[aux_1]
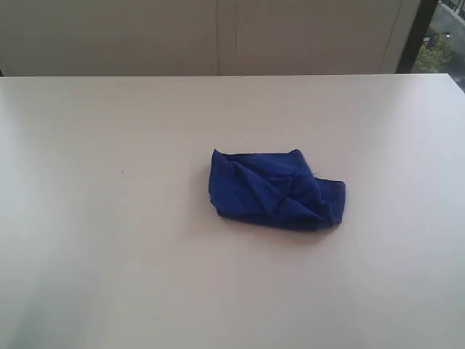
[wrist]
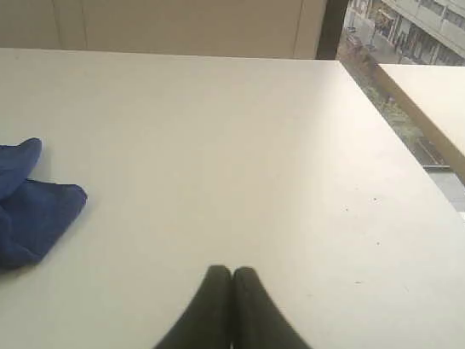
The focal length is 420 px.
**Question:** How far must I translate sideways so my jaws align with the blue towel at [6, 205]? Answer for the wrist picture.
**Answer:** 18.0 cm to the left

